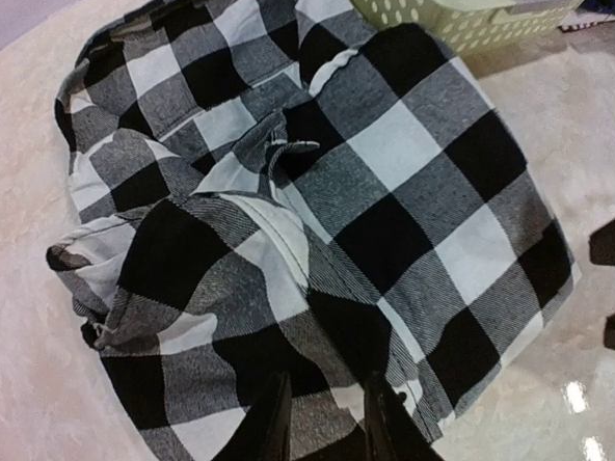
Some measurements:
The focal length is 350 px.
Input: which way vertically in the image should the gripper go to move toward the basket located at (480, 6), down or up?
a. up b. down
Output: a.
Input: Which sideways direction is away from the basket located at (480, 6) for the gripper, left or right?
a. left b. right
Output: a.
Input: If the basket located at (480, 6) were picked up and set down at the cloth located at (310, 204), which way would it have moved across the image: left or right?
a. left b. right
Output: a.
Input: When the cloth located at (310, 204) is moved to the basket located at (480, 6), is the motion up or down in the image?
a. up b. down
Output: a.
